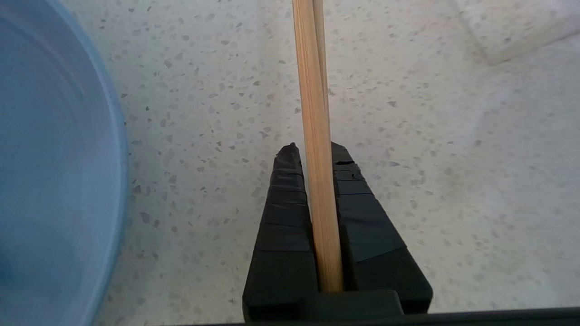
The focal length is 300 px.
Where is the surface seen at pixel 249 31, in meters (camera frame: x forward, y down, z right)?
(0.142, -0.066, -0.020)

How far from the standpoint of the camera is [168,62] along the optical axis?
13.5cm

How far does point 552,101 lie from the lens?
0.161 metres

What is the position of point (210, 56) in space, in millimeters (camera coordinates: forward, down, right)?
(138, -52, -38)

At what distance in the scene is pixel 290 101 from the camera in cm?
13.8

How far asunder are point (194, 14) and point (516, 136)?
0.173 metres

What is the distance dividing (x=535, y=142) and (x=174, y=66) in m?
0.185

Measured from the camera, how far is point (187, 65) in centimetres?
13.6

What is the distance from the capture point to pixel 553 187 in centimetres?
14.8

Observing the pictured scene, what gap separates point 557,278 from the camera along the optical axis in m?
0.138

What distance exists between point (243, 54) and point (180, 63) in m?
0.029

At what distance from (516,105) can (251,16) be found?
0.146 m

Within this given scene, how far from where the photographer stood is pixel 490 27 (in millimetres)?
161

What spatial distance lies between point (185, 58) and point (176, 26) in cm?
1.7

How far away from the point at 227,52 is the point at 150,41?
3.5cm

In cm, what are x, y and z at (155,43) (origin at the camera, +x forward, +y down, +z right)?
(13.6, -5.8, -6.2)

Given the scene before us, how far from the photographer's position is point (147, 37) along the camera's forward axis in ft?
0.446

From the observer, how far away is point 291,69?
14.1 cm
